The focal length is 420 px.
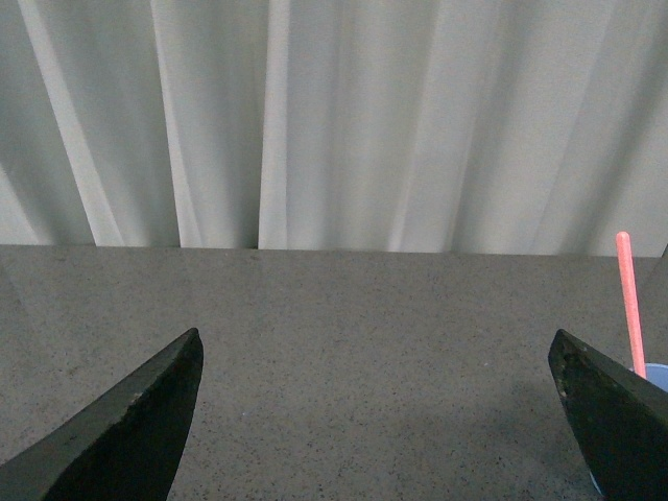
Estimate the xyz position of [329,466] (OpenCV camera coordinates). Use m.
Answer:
(-0.003, 0.177, 0.351)

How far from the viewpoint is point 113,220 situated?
61.4cm

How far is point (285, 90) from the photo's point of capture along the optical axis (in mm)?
506

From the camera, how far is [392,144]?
58.7 centimetres

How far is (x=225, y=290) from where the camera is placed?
0.561 meters

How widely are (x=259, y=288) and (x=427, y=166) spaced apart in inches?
11.39

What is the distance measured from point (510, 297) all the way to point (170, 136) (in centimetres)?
49.8

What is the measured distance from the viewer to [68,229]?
0.669m

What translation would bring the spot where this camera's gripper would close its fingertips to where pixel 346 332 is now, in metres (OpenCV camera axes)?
(0.006, 0.069, 0.395)

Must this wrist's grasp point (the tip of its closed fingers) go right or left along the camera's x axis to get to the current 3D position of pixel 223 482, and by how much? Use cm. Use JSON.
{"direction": "left", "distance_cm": 9.8}

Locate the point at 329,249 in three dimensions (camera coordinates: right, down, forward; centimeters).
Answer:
(-0.7, -1.1, 67.5)

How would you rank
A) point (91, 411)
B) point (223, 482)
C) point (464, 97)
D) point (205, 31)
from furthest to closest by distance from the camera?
point (464, 97)
point (205, 31)
point (223, 482)
point (91, 411)

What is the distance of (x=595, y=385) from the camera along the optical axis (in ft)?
0.272

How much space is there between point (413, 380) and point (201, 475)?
220 mm

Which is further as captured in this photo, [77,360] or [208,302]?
[208,302]

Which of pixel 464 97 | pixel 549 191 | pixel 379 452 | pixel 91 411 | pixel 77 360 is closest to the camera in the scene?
pixel 91 411

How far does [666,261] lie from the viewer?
2.185 ft

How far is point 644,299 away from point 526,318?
196 millimetres

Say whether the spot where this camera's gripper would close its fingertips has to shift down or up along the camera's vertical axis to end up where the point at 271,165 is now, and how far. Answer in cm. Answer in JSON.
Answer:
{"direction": "up", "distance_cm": 14.6}

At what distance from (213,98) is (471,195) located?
0.393 m

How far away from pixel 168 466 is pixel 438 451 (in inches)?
13.15

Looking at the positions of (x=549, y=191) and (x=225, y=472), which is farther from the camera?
(x=549, y=191)

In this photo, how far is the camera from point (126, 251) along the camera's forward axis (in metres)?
0.643

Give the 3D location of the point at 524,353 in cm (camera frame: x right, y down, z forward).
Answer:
(21.8, 11.0, 47.3)

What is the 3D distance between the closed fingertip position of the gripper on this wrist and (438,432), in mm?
325

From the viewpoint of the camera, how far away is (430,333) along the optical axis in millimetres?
498
